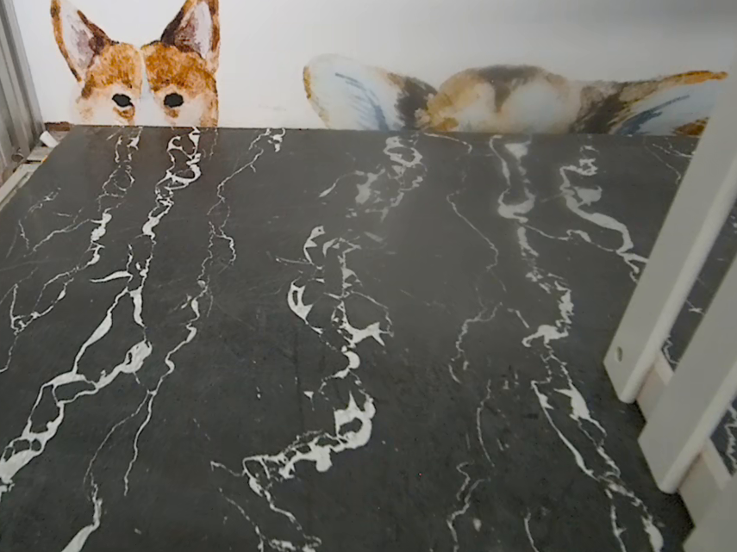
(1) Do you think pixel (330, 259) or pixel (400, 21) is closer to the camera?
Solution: pixel (330, 259)
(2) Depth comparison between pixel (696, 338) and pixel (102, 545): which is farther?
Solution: pixel (696, 338)
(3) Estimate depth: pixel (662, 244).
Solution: about 250 millimeters
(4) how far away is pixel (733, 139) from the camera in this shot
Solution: about 215 millimeters
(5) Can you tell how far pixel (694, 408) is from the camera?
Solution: about 232 millimeters
